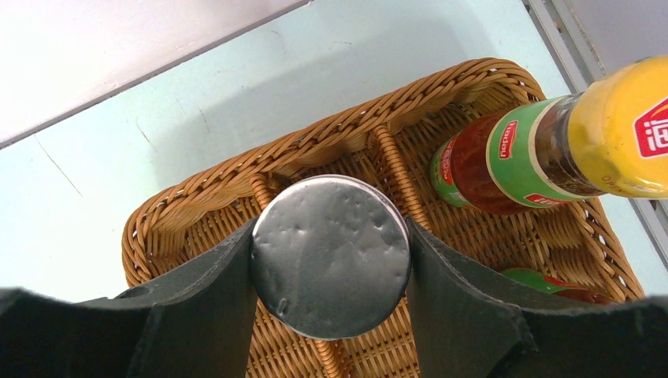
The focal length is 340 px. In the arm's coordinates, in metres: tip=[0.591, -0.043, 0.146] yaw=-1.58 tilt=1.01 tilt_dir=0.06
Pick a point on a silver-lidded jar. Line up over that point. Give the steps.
Silver-lidded jar: at (330, 255)
Where the gripper would land: (333, 227)
Error right in the picture: about 0.003 m
Error up in the picture: about -0.009 m
Picture right, in the arm's axes = (cos(yaw), sin(yaw)) = (cos(-1.58), sin(-1.58)) = (-0.009, -1.000)
Picture up, in the arm's axes = (-sin(yaw), cos(yaw)) = (1.000, -0.009)
Move = error right * picture right + error up * picture up = 0.003 * (-0.009, -1.000) + (-0.009) * (1.000, -0.009) = (-0.009, -0.003) m
New position = tip + move = (0.591, -0.043) + (-0.009, -0.003) = (0.582, -0.046) m
Distance to move = sqrt((-0.009)^2 + (-0.003)^2) = 0.009 m
Lined up to begin with (within 0.02 m)? 0.009 < 0.02, so yes
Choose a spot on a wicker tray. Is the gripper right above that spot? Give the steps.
Wicker tray: at (416, 110)
Where the gripper would land: (333, 227)
Error right in the picture: about 0.048 m
Error up in the picture: about 0.080 m
Picture right, in the arm's axes = (cos(yaw), sin(yaw)) = (cos(-1.58), sin(-1.58)) = (-0.009, -1.000)
Picture up, in the arm's axes = (-sin(yaw), cos(yaw)) = (1.000, -0.009)
Move = error right * picture right + error up * picture up = 0.048 * (-0.009, -1.000) + 0.080 * (1.000, -0.009) = (0.080, -0.049) m
New position = tip + move = (0.591, -0.043) + (0.080, -0.049) = (0.671, -0.092) m
Distance to move = sqrt(0.080^2 + (-0.049)^2) = 0.094 m
Lined up (within 0.02 m)? 0.094 >= 0.02, so no
